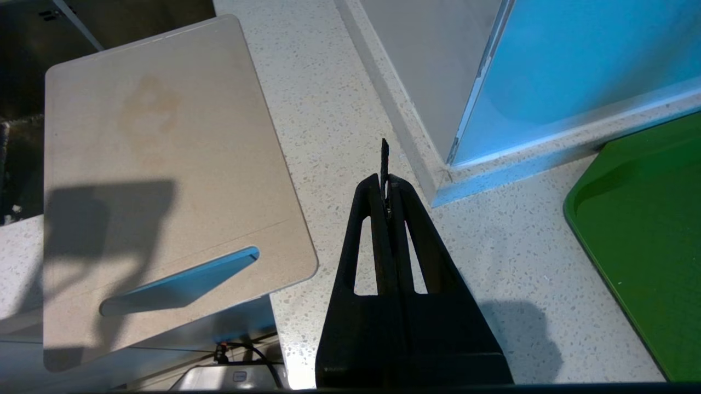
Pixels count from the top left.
Question: To hold on to the green tray at (633, 197) for as long as possible while panning, which way should the camera go, right or left?
Answer: right

Question: With pixel x increasing to the right, is the image centre's x minus the green tray at (633, 197)'s x-coordinate negative or positive?
Answer: negative

